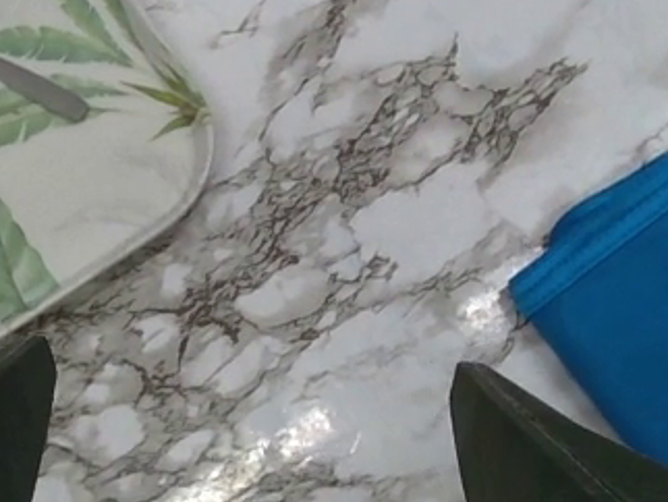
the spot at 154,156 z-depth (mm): 358
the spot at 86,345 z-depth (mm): 342
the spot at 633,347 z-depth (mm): 318
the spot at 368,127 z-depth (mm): 363
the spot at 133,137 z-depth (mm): 361
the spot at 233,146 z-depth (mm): 363
